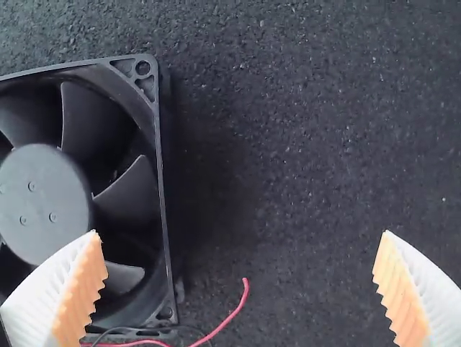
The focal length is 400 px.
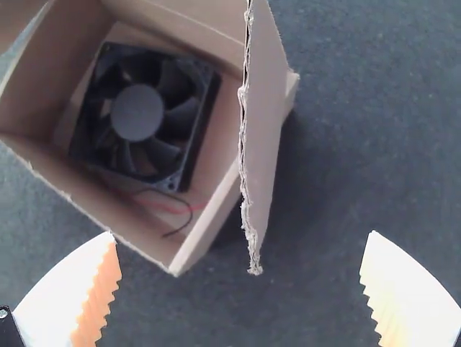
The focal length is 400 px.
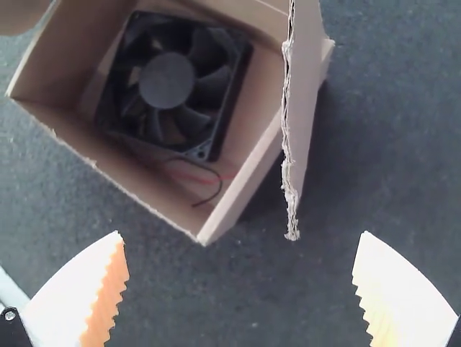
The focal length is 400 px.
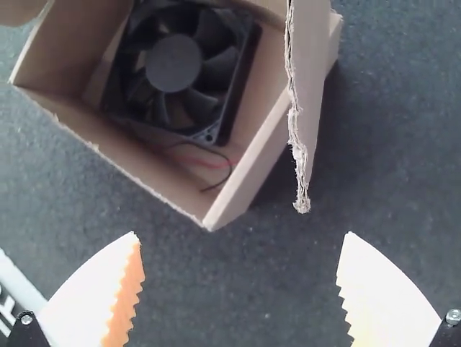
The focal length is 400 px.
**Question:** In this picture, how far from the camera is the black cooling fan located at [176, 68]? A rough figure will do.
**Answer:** 10 inches

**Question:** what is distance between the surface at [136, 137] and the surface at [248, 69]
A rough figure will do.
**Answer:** 4 inches

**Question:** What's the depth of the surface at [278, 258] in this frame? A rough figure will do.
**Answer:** 11 inches

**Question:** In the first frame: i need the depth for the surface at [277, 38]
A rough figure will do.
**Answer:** 6 inches

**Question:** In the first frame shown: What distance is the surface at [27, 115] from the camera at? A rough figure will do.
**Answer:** 5 inches

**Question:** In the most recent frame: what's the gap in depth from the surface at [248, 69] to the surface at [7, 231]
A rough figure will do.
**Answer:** 3 inches

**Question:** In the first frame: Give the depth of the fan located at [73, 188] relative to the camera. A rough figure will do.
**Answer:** 5 inches

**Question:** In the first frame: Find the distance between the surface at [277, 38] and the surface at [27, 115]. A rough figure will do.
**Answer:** 4 inches

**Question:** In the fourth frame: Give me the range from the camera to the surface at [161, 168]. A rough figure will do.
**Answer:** 10 inches

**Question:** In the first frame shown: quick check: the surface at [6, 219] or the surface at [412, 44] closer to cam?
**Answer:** The surface at [6, 219]

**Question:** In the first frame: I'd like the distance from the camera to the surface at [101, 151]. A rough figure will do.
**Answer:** 5 inches

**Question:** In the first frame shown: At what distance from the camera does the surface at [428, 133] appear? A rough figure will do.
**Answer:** 6 inches

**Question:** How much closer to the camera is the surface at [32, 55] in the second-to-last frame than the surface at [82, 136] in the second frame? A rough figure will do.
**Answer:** 2 inches

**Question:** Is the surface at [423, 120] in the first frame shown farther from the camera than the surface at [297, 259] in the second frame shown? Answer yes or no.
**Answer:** No

